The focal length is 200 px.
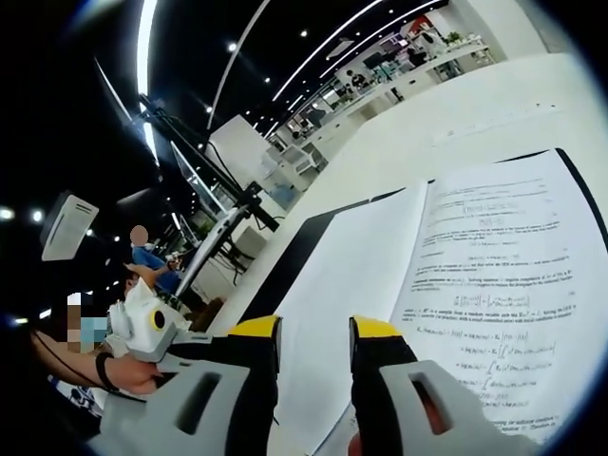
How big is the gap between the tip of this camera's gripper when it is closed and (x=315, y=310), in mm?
90

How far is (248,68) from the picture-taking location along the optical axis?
3010 millimetres

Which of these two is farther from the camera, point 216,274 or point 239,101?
point 239,101

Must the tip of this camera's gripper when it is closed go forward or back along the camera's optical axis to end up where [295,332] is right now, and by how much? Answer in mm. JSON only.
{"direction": "forward", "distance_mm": 81}

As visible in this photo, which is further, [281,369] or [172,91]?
[172,91]

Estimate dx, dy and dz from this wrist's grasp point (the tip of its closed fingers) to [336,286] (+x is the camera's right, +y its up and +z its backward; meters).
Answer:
(0.024, 0.002, -0.092)

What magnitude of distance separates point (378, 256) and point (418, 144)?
0.867 ft

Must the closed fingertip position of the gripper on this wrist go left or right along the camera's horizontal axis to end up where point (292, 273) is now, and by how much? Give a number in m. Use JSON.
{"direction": "left", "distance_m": 0.036}

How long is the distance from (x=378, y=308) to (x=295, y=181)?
3.567 meters

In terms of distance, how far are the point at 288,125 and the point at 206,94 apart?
2583mm

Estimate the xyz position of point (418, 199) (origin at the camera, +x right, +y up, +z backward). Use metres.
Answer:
(0.123, 0.038, -0.208)

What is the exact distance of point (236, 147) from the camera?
4.071 m

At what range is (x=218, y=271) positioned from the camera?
1.492 meters

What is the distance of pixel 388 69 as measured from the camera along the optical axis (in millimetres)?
3691

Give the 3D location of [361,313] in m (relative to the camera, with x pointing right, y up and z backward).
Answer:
(0.043, -0.070, -0.163)

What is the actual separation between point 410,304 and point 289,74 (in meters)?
5.743

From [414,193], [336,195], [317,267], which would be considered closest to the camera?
[414,193]

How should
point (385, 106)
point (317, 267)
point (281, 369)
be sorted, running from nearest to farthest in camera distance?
point (281, 369)
point (317, 267)
point (385, 106)

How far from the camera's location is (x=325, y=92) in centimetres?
467.8

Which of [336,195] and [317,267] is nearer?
[317,267]

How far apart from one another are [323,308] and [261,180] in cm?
432.2

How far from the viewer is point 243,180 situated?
439.5 centimetres

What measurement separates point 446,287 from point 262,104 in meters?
5.872

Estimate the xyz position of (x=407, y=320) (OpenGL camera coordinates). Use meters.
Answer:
(0.069, -0.064, -0.124)

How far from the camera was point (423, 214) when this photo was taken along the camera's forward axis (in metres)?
0.188

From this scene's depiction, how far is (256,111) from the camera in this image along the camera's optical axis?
463.0 centimetres

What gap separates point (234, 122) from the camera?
416.9 cm
